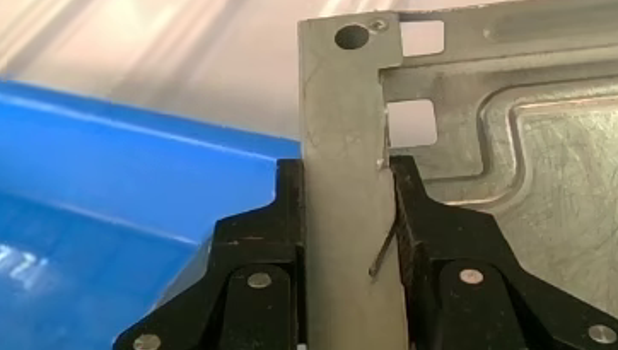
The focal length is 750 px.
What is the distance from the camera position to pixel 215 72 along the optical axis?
0.523m

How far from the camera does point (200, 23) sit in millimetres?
569

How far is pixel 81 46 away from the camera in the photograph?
58.3 cm

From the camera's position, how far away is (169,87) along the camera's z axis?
521 millimetres

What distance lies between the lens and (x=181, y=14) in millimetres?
581
